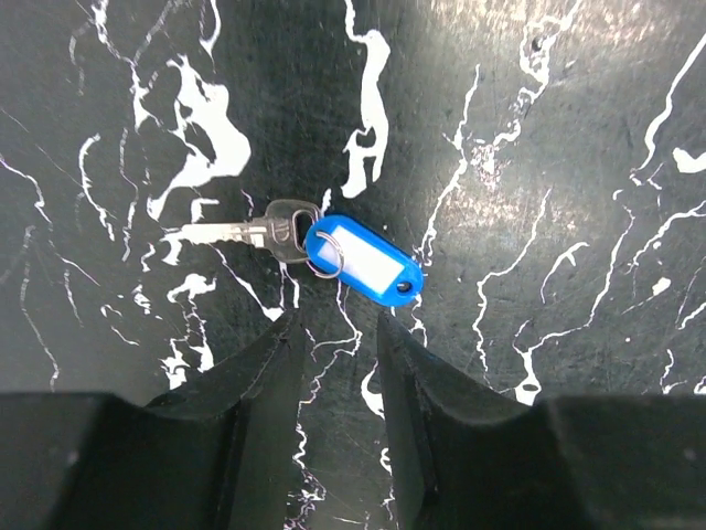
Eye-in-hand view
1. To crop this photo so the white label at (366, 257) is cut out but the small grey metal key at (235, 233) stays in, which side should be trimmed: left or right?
Right.
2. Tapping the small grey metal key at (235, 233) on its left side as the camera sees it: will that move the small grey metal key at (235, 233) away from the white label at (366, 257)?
No.
